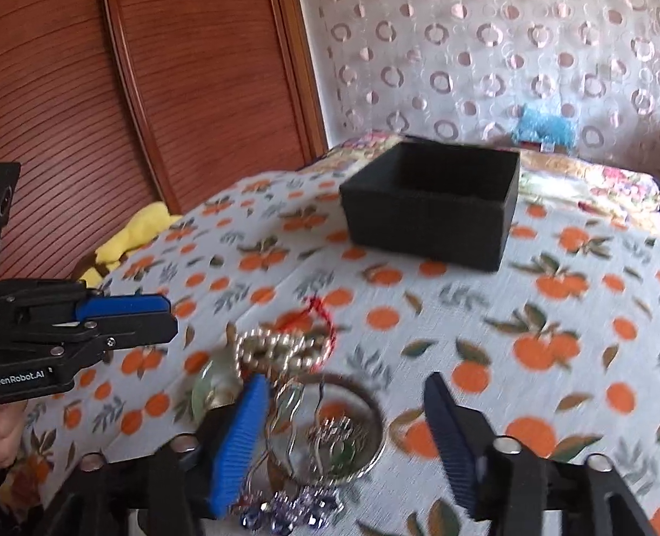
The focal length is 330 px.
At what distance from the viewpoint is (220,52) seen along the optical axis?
921 mm

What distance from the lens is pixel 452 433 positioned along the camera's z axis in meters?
0.079

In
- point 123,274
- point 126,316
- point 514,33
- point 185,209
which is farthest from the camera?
point 514,33

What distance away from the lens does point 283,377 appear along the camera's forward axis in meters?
0.182

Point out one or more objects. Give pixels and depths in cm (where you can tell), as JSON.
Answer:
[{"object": "silver bangle", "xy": [347, 429]}, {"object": "wooden wardrobe", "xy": [131, 67], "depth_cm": 67.6}]

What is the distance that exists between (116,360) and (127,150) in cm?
79.8

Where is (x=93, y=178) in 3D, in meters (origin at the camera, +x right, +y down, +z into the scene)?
(-0.639, -0.256, 0.713)

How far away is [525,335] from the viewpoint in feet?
0.572

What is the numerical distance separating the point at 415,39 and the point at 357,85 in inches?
21.26

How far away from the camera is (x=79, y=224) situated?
2.301ft

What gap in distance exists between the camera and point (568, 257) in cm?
22.0

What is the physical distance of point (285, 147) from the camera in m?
1.317

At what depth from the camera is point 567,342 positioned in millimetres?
161

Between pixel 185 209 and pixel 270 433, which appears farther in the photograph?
pixel 185 209

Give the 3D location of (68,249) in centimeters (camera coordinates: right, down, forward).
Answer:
(-69.4, -6.6, 68.4)

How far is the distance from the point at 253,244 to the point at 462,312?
0.214 metres

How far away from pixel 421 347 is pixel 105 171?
36.59 inches

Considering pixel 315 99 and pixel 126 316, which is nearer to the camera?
pixel 126 316
